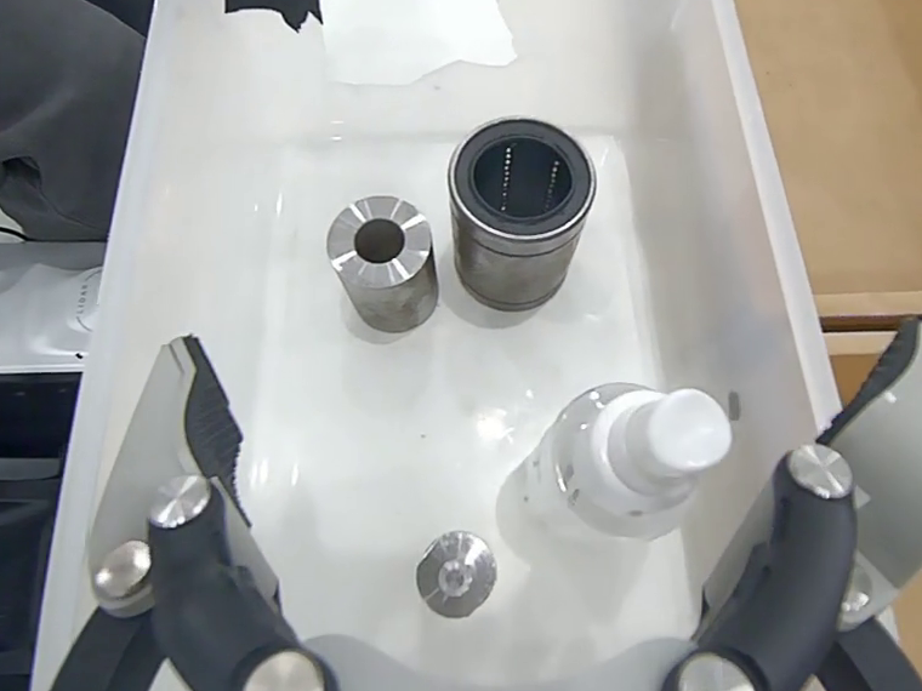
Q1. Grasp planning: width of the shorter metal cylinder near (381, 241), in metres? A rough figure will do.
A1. 0.04m or so.

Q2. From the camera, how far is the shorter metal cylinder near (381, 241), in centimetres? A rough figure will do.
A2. Roughly 22cm.

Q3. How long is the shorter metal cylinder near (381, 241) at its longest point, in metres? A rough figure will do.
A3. I'd say 0.05m.

